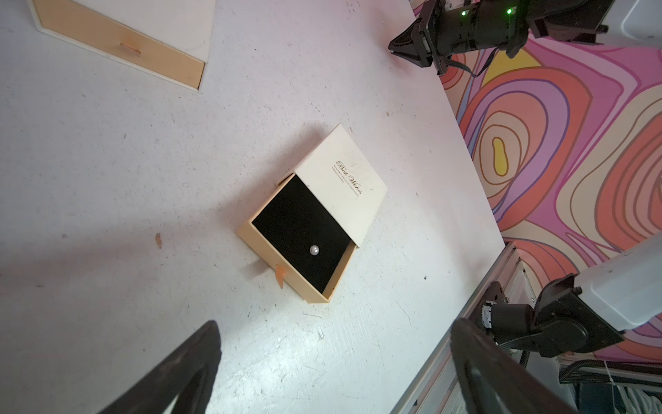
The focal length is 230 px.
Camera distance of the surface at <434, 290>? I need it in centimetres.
33.5 centimetres from the camera.
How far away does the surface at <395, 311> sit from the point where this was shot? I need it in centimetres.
I'd say 27.6 centimetres.
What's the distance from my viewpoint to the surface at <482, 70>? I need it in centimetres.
The surface at <482, 70> sits about 58.3 centimetres away.
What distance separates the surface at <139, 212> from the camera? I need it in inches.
Roughly 6.0 inches.
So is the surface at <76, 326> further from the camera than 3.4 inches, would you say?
Yes
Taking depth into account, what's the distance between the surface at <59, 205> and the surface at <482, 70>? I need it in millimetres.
About 767 millimetres, straight-line.
